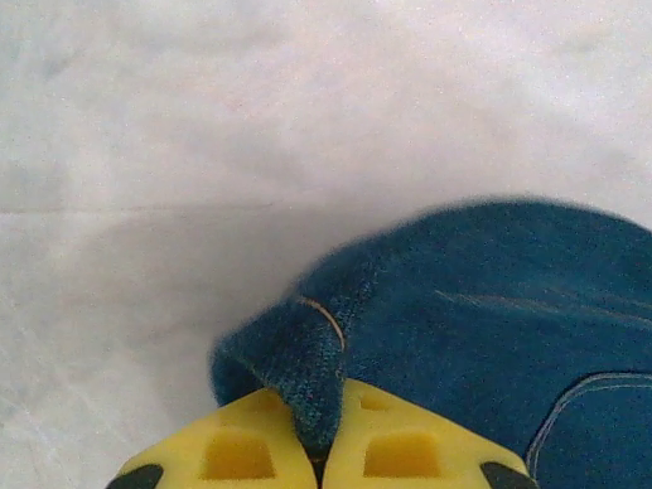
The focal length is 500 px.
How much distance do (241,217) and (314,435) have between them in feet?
0.436

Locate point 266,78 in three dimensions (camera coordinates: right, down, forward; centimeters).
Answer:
(-2.4, -6.7, 19.6)

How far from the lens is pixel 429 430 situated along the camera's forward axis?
72 millimetres

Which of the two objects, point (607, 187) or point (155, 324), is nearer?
point (155, 324)

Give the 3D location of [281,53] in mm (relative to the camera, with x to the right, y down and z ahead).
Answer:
(-18, -78, 199)

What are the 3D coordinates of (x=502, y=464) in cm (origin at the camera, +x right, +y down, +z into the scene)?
(2.2, 2.8, 6.4)

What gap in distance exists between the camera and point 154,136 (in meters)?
0.175

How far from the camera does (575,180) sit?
31.1 cm

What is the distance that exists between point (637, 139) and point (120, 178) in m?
0.345

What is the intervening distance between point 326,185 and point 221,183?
0.155 ft

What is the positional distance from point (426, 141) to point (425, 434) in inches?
7.55

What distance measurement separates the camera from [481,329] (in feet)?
0.875

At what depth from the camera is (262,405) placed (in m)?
0.081

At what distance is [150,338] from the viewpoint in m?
0.179

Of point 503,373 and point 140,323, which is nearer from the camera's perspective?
point 140,323

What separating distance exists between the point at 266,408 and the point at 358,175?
0.156 m

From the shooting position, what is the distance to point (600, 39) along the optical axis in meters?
0.318

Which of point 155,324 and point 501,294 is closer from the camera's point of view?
point 155,324

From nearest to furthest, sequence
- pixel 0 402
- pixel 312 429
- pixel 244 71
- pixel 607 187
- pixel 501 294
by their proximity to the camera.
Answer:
pixel 312 429
pixel 0 402
pixel 244 71
pixel 501 294
pixel 607 187

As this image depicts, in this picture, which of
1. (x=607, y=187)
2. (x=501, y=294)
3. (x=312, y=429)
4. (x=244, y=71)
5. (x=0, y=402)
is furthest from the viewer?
(x=607, y=187)

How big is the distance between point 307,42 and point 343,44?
0.061 feet

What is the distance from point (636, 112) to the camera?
34.5 centimetres

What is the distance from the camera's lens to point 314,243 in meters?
0.213
